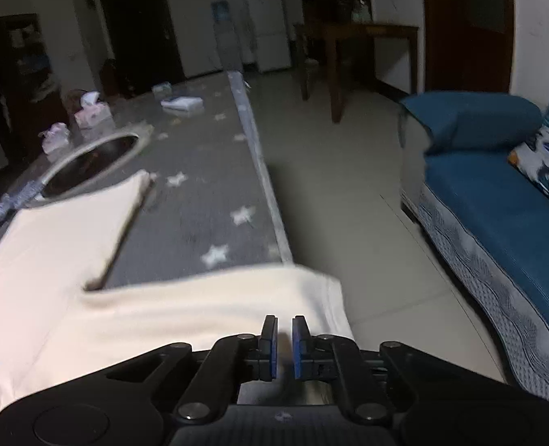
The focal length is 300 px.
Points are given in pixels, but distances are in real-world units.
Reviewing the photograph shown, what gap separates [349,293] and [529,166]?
0.808 metres

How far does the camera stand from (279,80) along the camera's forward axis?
352.8 cm

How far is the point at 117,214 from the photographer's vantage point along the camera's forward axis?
31.0 cm

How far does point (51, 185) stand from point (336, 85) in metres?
2.025

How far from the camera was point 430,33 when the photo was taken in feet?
5.381

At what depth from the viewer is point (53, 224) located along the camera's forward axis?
333 millimetres

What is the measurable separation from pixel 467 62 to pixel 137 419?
7.470 ft

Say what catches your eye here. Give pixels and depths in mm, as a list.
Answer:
- blue sofa (526,220): 614 mm

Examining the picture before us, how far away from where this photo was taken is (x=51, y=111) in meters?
3.007

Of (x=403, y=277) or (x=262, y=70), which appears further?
(x=262, y=70)

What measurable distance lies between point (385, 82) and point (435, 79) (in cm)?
77.8

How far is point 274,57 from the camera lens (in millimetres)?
4032

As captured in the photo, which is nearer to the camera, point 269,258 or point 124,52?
point 269,258

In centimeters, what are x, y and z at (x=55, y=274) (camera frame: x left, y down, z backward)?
(22.8, 4.8, -24.9)

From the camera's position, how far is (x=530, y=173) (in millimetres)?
752

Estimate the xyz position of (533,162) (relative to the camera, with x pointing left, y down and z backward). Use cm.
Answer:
(-90.4, -24.1, -75.6)

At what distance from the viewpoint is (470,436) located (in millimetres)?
37
